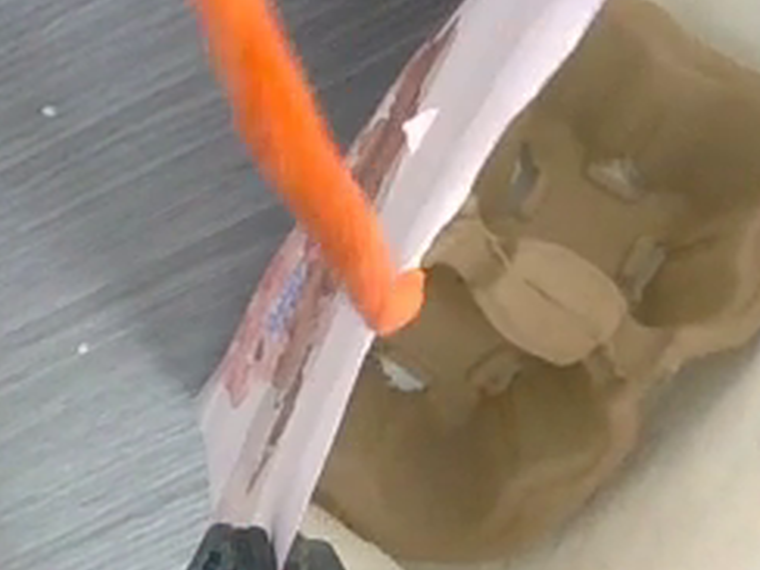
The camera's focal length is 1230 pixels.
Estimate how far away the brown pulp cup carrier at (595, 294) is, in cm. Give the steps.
True size ≈ 16.8 cm
Edges: (426, 558), (743, 66)
Size in pixels = √((743 − 426)² + (558 − 66)²) = 585 px
Depth = focal length × true size ÷ size in pixels = 1230 × 16.8 ÷ 585 = 35.3 cm
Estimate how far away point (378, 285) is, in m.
0.136
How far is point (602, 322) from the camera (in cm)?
34.4
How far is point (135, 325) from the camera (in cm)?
38.5
